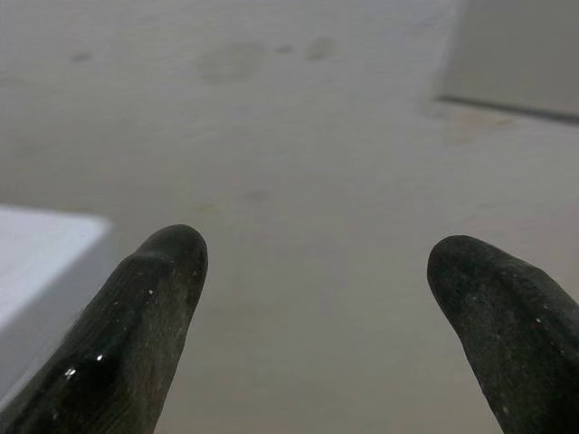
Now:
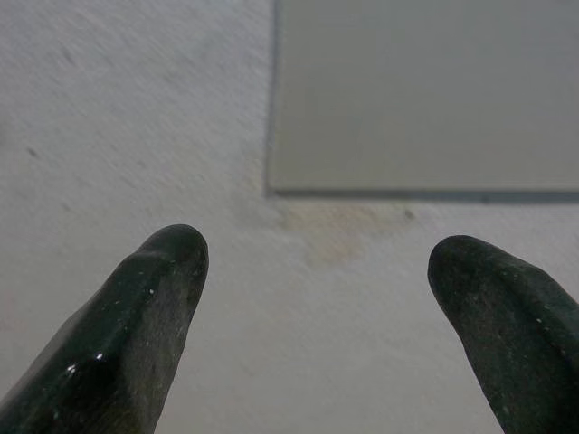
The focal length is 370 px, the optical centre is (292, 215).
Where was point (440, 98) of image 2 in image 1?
[555, 58]
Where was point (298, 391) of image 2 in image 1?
[433, 229]
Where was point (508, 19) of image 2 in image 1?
out of view
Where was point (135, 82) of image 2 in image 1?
[415, 35]
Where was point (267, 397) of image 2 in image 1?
[415, 228]
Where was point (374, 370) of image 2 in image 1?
[481, 224]
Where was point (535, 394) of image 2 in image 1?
on the gripper
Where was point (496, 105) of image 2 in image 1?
out of view
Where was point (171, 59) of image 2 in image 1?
[434, 26]
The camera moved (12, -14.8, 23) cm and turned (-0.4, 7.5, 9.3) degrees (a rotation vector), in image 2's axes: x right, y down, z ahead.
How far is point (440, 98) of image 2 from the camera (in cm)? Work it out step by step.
In image 1: (555, 58)
Lens distortion: small
Without the rotation = (555, 58) rotated by (0.4, -7.5, -9.3) degrees = (463, 33)
Disparity in y = 33 - 98 = -65 px
Pixels from centre = 33 - 215 = -182 px
Depth = (focal length * move down - pixels from centre * move ahead) / disparity = (370 * (-14.8) - (-182) * 23) / (-65) = (-5476 - (-4186)) / (-65) = -1290 / (-65) = 19.8 cm
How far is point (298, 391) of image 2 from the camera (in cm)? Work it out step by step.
In image 1: (433, 229)
Lens distortion: small
Without the rotation = (433, 229) rotated by (0.4, -7.5, -9.3) degrees = (380, 208)
Disparity in y = 208 - 391 = -183 px
Pixels from centre = 208 - 215 = -7 px
Depth = (focal length * move down - pixels from centre * move ahead) / disparity = (370 * (-14.8) - (-7) * 23) / (-183) = (-5476 - (-161)) / (-183) = -5315 / (-183) = 29.0 cm
